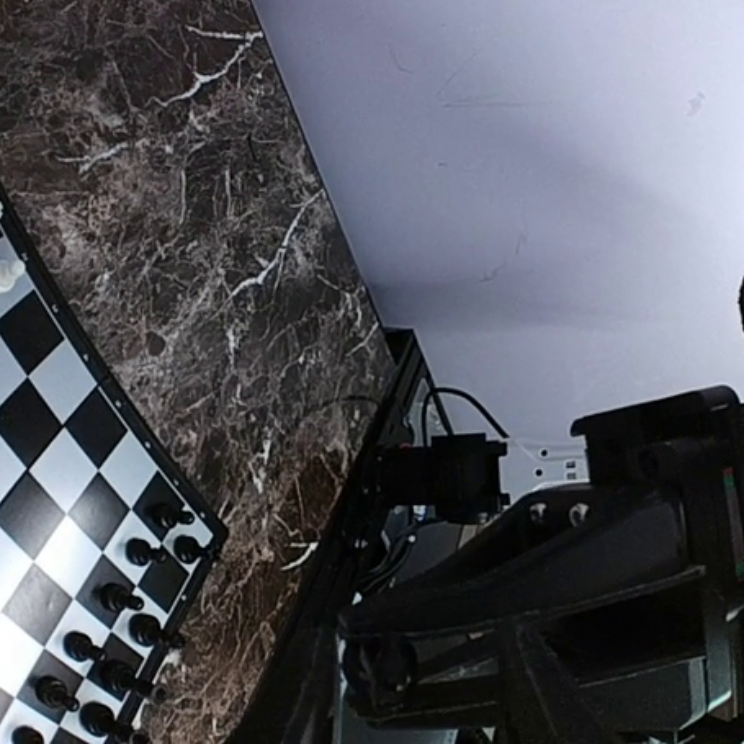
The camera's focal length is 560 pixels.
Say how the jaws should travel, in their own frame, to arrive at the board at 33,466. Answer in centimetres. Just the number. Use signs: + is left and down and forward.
[+18.4, +5.6, +12.2]
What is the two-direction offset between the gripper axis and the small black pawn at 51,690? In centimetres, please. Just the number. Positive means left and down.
[+17.5, +14.4]
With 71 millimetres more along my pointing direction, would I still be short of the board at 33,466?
yep
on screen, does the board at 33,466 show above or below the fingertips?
above
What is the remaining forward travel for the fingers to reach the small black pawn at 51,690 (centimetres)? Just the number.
5.3
